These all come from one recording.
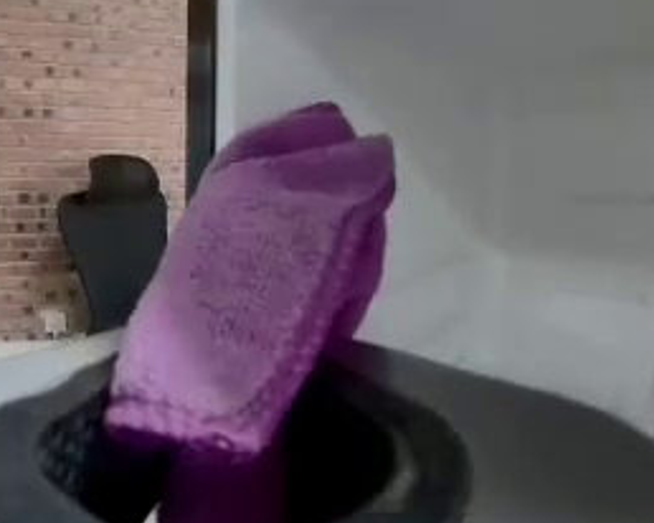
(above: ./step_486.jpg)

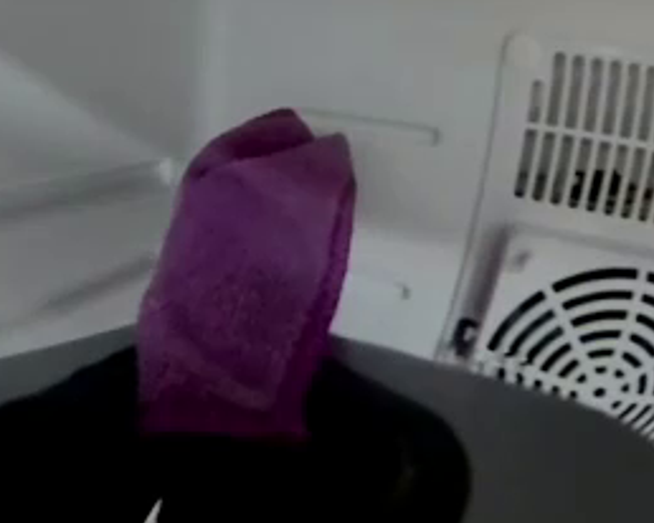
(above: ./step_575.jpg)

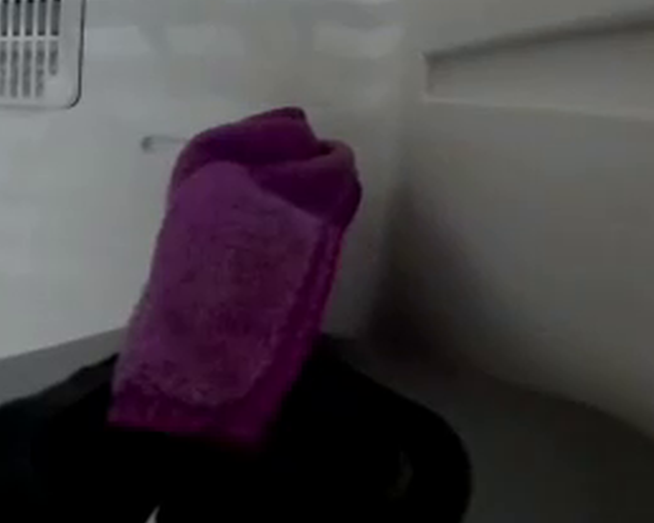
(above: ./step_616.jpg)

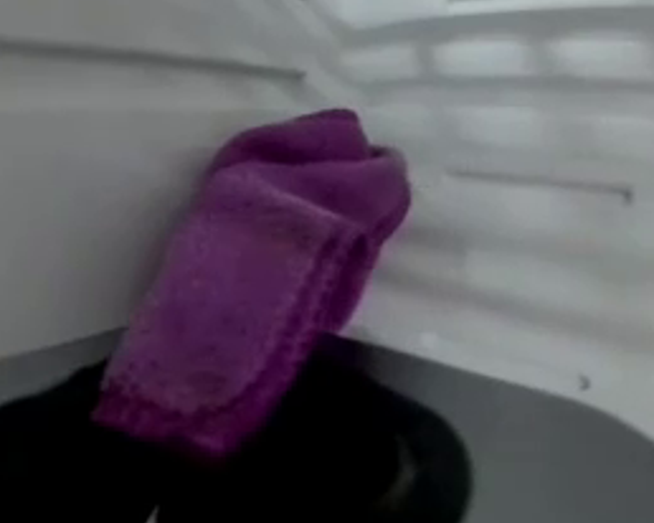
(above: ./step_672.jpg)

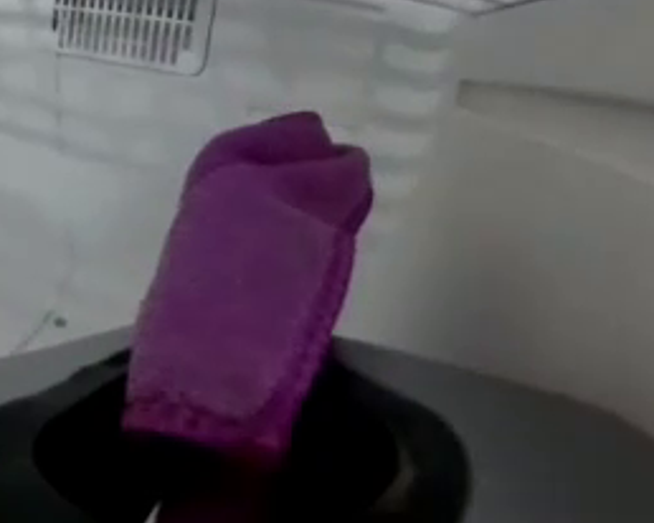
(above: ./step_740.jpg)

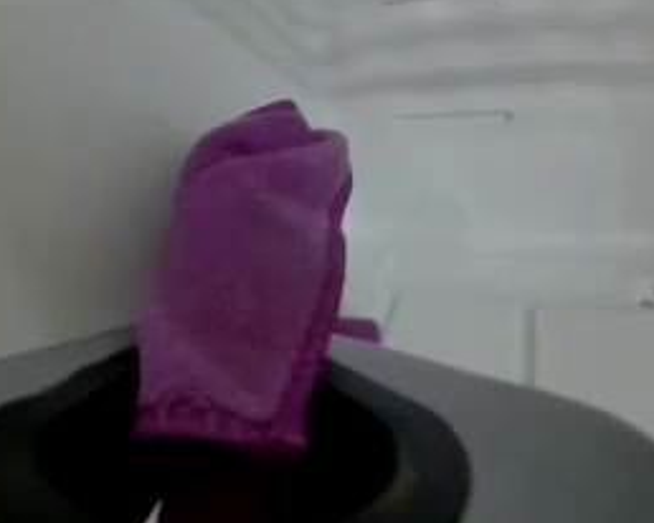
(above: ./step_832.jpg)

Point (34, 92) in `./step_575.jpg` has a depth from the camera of 8 cm.
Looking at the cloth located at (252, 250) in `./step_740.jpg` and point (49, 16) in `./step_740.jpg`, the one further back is point (49, 16) in `./step_740.jpg`.
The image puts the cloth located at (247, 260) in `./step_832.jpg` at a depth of 9 cm.
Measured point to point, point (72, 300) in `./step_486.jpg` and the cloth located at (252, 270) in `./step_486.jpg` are 159 cm apart.
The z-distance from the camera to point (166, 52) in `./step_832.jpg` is 10 cm.
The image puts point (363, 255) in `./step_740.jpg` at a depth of 20 cm.
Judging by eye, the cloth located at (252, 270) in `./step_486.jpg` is 9 cm from the camera.
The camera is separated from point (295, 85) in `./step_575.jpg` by 13 cm.
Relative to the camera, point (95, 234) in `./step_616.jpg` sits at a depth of 13 cm.
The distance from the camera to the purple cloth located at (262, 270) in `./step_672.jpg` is 8 cm.
